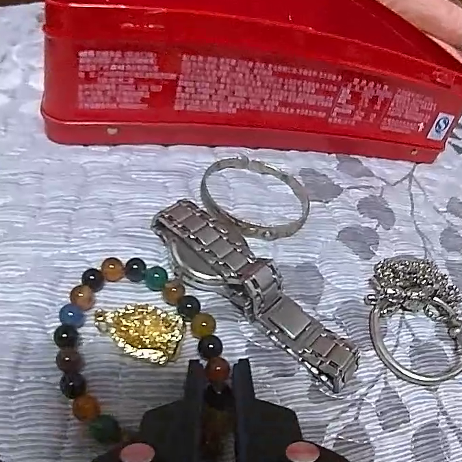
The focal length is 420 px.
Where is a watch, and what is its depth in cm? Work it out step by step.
Pixel: (211, 253)
Opposite edges: (157, 215), (357, 366)
Size in pixels = √((357 − 157)² + (366 − 215)²) = 251 px
Real size ≈ 9.0 cm
Depth = focal length × real size ÷ size in pixels = 420 × 9.0 ÷ 251 = 15.1 cm
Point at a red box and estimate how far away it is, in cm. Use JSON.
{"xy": [169, 43], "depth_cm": 15.5}
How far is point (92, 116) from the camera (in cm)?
17.4
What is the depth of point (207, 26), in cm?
15.2
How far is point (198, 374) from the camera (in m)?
0.110
